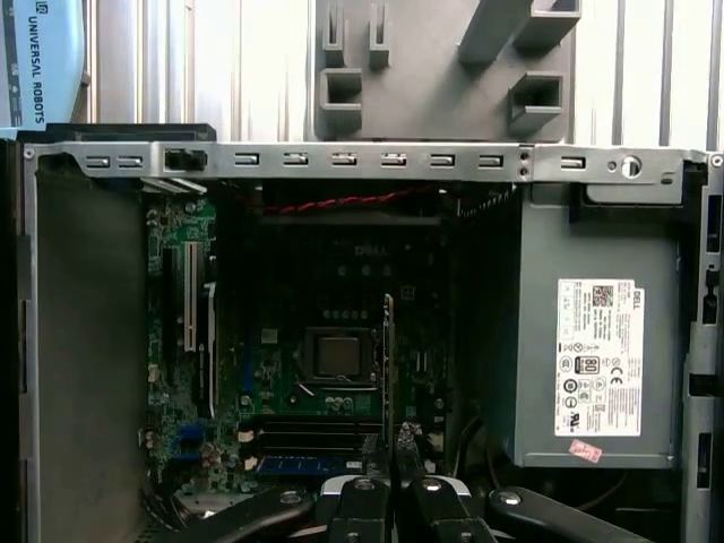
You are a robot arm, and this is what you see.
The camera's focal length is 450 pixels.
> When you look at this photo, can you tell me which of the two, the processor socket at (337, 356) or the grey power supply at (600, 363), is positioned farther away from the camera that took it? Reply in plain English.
Out of the processor socket at (337, 356) and the grey power supply at (600, 363), the one further from the camera is the processor socket.
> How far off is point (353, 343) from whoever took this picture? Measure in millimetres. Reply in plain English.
The estimated depth of point (353, 343) from the camera is 357 mm.
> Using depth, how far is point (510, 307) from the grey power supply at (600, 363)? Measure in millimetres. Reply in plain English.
The 3D distance between point (510, 307) and the grey power supply at (600, 363) comes to 50 mm.
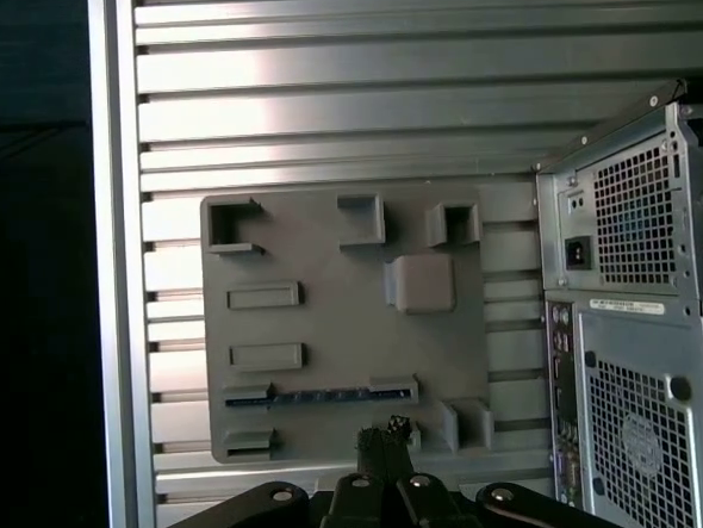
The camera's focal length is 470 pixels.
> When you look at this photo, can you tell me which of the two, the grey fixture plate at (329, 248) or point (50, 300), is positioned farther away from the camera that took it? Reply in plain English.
Out of the grey fixture plate at (329, 248) and point (50, 300), the one further from the camera is point (50, 300).
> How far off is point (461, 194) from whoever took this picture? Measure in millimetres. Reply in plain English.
The estimated depth of point (461, 194) from the camera is 376 mm.
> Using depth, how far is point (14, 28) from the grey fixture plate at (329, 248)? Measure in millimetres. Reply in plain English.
The 3D distance between point (14, 28) and the grey fixture plate at (329, 248) comes to 1379 mm.
